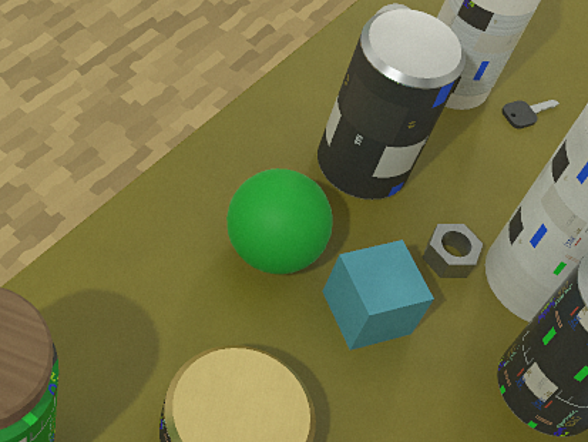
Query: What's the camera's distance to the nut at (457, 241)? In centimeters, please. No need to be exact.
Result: Approximately 70 cm.
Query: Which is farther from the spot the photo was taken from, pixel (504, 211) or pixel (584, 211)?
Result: Pixel (504, 211).
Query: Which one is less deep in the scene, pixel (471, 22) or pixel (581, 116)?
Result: Pixel (581, 116).
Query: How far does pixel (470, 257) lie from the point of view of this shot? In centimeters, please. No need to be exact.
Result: Approximately 68 cm.
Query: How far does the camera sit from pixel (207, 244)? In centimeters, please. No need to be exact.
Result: Approximately 67 cm.
